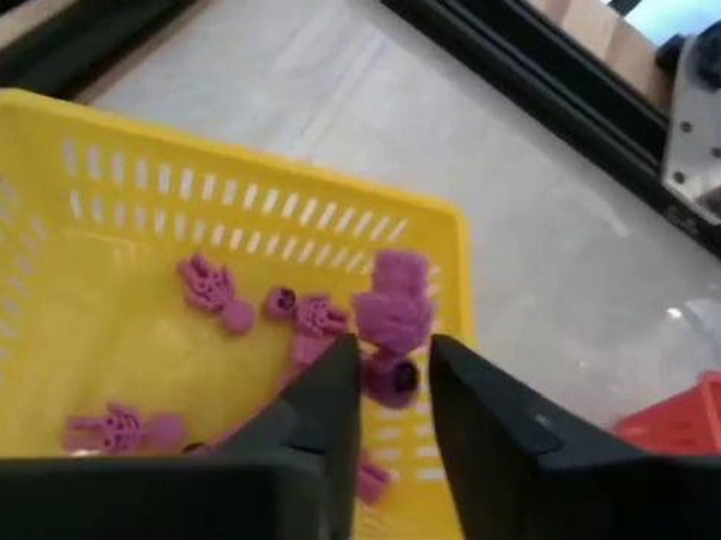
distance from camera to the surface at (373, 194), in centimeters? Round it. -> I'd say 17 cm.
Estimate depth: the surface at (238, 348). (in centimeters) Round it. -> Its depth is about 19 cm.
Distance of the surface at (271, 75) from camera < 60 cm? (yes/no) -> yes
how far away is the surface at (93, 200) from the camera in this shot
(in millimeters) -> The surface at (93, 200) sits about 168 mm away.
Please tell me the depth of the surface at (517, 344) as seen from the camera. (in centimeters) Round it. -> Looks like 24 cm.
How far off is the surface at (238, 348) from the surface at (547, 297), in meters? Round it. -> That's roughly 0.16 m.
